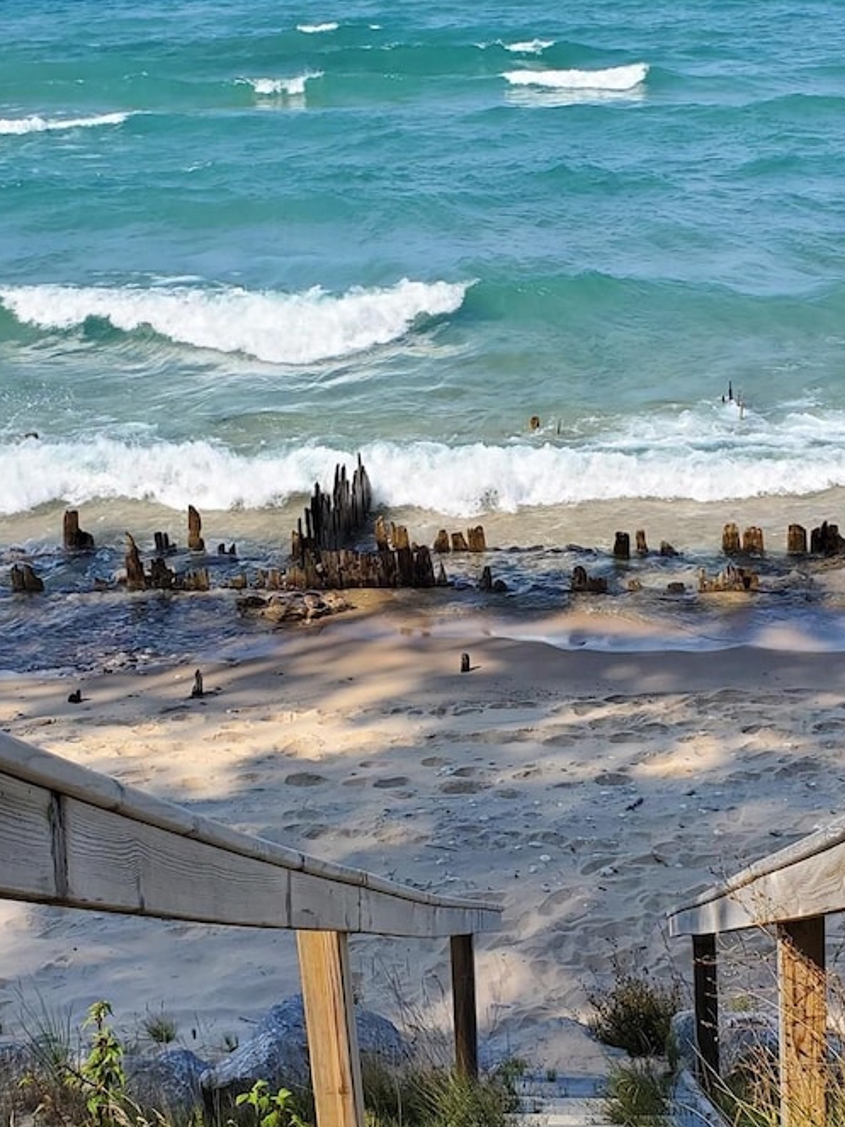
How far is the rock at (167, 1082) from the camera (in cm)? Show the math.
Endpoints: (123, 1065), (211, 1065)
Physical size: about 27.1 cm
Size in pixels = 211 - 123 = 88 px
Focal length: about 1560 px
Distance = focal length * physical size / size in pixels = 1560 * 27.1 / 88 = 480.4 cm
